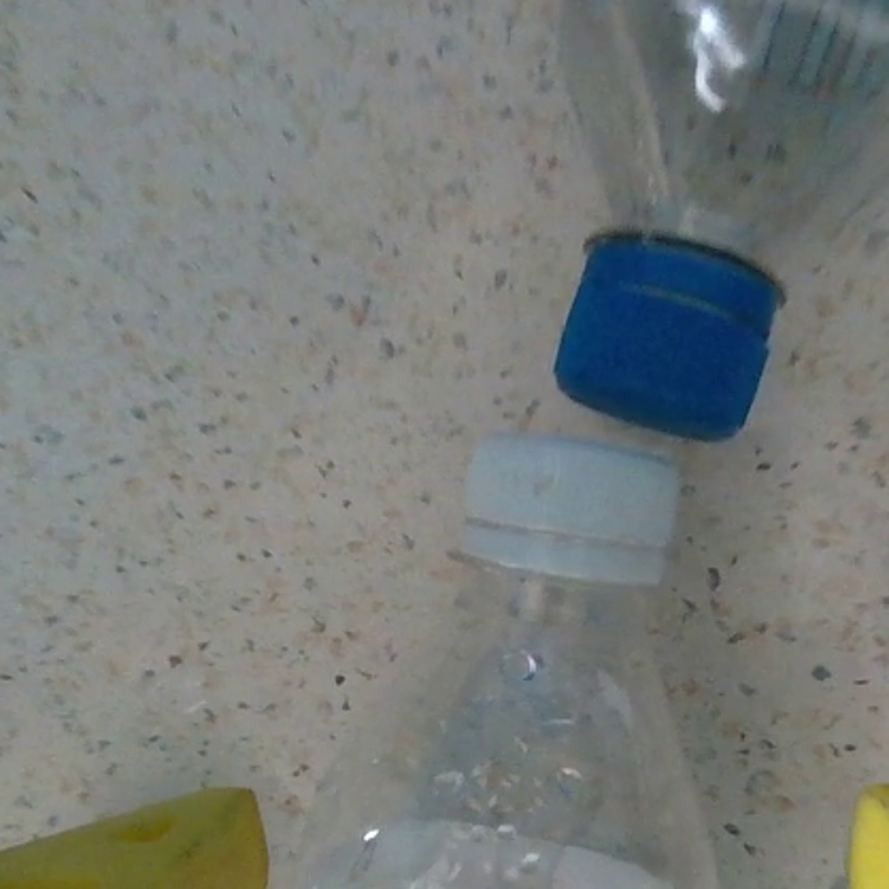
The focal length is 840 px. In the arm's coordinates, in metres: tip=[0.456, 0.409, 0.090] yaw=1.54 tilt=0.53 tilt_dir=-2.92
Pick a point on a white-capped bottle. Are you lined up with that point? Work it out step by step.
White-capped bottle: pixel (509, 798)
Going straight down, the gripper lands at: (574, 787)
Offset right in the image ≈ -0.009 m
Offset up in the image ≈ -0.002 m
Image right, in the arm's axes = (cos(yaw), sin(yaw)) = (cos(1.54), sin(1.54)) = (0.031, 1.000)
Image up, in the arm's axes = (-sin(yaw), cos(yaw)) = (-1.000, 0.031)
Move = offset right · image right + offset up · image up = -0.009 · (0.031, 1.000) + (-0.002) · (-1.000, 0.031) = (0.002, -0.009) m
Target = tip + move = (0.456, 0.409) + (0.002, -0.009) = (0.458, 0.400) m
Length of the move = √(0.002² + (-0.009)²) = 0.009 m
Lined up (within 0.02 m)? 0.009 < 0.02, so yes
